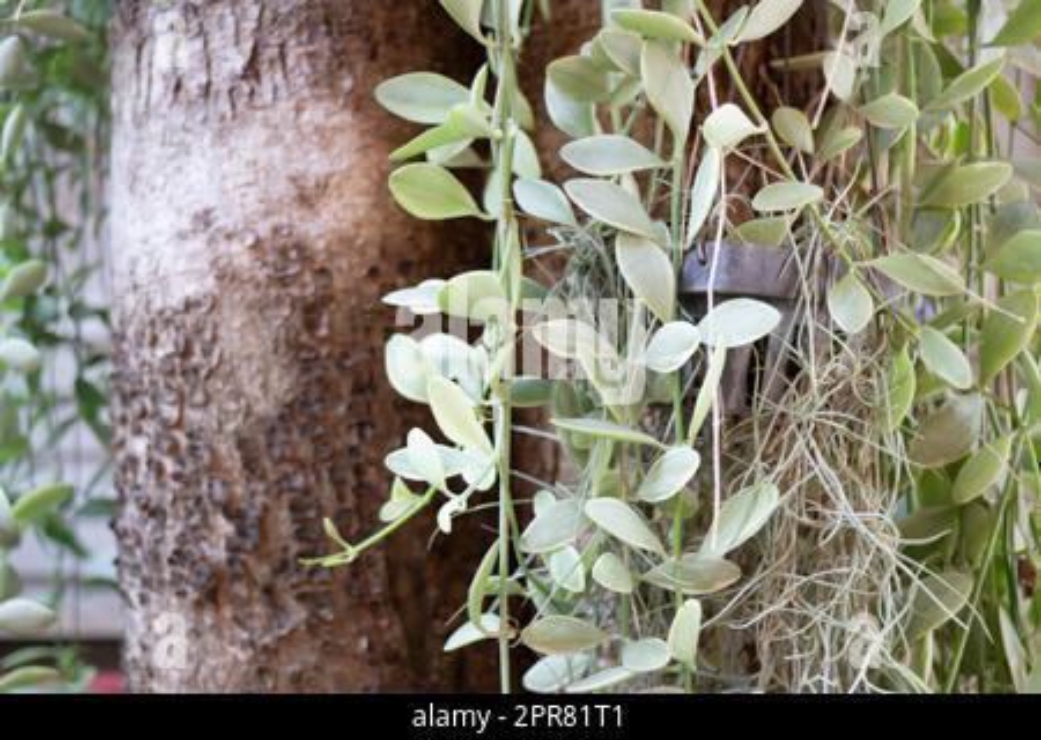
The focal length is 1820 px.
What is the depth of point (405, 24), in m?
0.63
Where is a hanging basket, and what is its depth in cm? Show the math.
Pixel: (746, 285)
Endpoints: (734, 243), (748, 410)
Size in the image = √((748 − 734)² + (410 − 243)²) = 168 px
Actual size ≈ 4.7 cm
Distance from the camera = focal length × actual size / size in the image = 1820 × 4.7 / 168 = 50.9 cm
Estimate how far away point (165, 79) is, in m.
0.64
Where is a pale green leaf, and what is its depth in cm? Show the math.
Pixel: (609, 156)
Endpoints: (560, 153), (665, 163)
Size in the image = √((665 − 560)² + (163 − 153)²) = 105 px
Actual size ≈ 2.9 cm
Distance from the camera = focal length × actual size / size in the image = 1820 × 2.9 / 105 = 50.3 cm
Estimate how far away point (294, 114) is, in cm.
61.9
